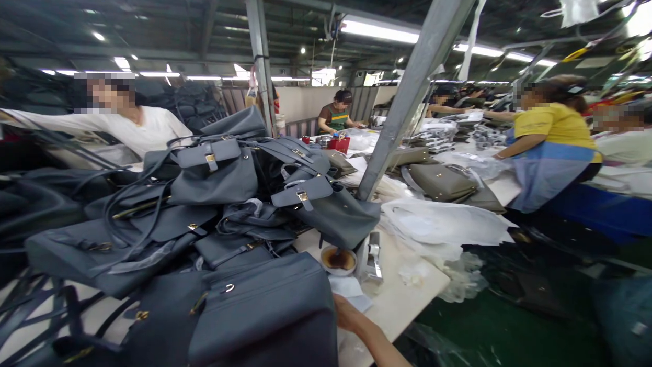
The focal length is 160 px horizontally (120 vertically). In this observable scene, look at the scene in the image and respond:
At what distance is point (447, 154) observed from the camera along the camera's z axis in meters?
1.429

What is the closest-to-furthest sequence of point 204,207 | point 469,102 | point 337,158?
point 204,207 → point 337,158 → point 469,102

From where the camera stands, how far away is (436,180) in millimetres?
920

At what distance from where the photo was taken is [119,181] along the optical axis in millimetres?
665

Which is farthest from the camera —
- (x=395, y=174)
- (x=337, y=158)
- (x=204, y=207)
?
(x=395, y=174)

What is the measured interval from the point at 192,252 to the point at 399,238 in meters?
0.701

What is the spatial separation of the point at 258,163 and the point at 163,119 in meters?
1.086

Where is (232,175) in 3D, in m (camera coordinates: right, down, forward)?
(-0.295, -0.033, 0.479)

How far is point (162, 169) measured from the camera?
0.559 m

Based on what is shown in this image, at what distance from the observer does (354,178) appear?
0.877 m

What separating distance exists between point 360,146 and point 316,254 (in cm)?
132.9

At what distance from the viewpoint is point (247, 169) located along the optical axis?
50.3 centimetres

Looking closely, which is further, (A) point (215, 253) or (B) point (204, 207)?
(B) point (204, 207)

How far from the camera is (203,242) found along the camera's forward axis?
42.6 cm

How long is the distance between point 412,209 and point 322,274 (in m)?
0.648

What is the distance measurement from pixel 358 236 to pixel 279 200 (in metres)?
0.298

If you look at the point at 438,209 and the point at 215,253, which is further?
the point at 438,209

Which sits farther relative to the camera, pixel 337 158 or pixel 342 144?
pixel 342 144

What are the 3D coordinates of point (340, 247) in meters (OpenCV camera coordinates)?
(0.044, 0.281, 0.571)

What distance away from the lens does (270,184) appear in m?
0.664

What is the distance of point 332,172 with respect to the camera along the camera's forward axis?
2.254 ft

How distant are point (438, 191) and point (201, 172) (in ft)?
3.429

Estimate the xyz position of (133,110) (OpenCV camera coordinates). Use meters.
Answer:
(-1.181, -0.598, 0.817)
